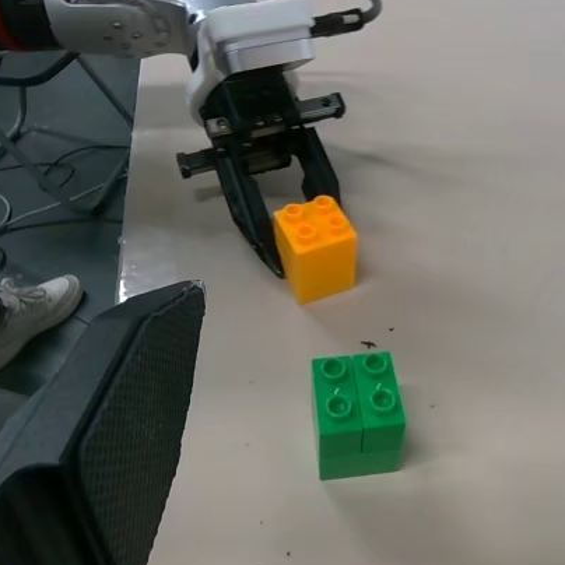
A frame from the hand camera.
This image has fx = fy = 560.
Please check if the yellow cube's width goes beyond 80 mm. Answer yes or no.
no

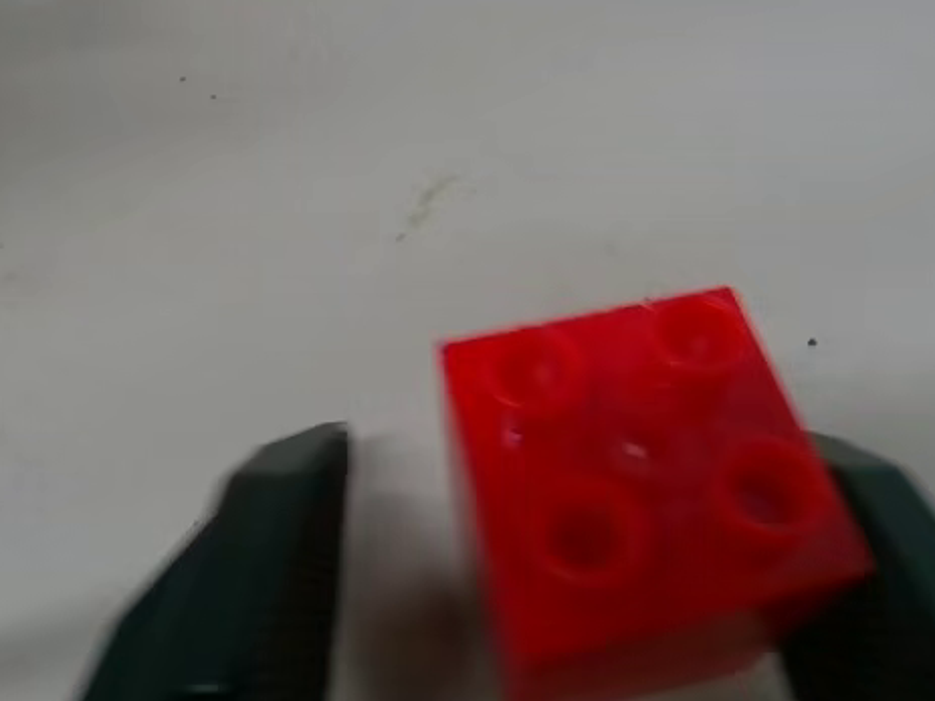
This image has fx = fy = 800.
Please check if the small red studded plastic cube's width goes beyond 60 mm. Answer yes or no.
no

